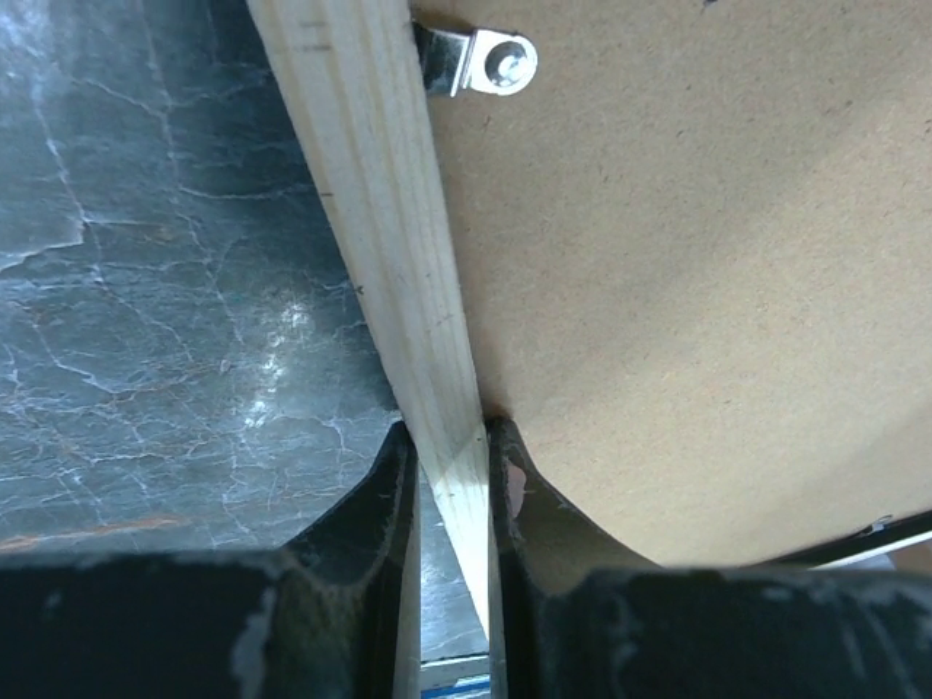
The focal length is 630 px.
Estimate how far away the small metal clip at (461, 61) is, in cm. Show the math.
Actual size ≈ 1.7 cm
Edge pixels: (420, 58), (536, 68)
Apparent size = √((536 − 420)² + (68 − 58)²) = 116 px
Distance from the camera = focal length × actual size / apparent size = 630 × 1.7 / 116 = 9.2 cm
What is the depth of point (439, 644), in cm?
31.7
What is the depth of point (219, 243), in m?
0.10
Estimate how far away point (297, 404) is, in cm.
13.9
